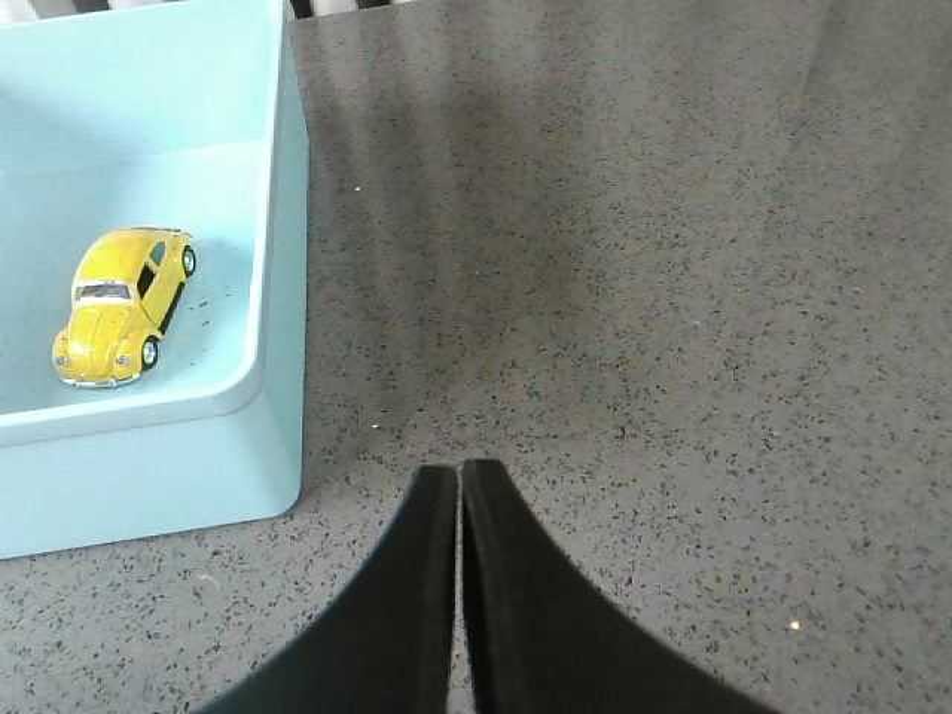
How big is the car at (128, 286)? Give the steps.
True size ≈ 9.1 cm
Opposite edges: (88, 385), (152, 228)
Size in pixels = √((152 - 88)² + (385 - 228)²) = 170 px
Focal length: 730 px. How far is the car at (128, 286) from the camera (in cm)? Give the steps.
Distance from the camera = focal length × true size / size in pixels = 730 × 9.1 / 170 = 39.1 cm
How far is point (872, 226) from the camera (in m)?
0.42
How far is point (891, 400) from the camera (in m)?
0.34
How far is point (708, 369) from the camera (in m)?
0.36
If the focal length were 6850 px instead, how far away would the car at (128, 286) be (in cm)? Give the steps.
Distance from the camera = focal length × true size / size in pixels = 6850 × 9.1 / 170 = 366.7 cm
